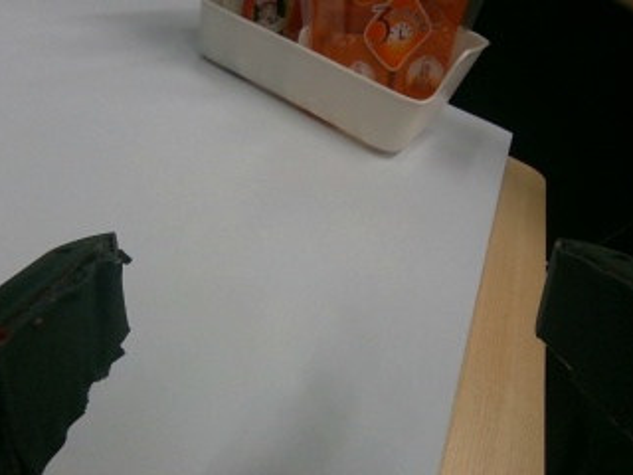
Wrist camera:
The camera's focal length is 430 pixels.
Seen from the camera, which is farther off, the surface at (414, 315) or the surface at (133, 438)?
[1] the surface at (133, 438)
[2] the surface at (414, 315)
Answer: 2
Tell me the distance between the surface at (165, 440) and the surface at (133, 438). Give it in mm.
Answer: 10 mm
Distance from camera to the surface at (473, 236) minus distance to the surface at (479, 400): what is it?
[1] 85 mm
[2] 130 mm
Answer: 1
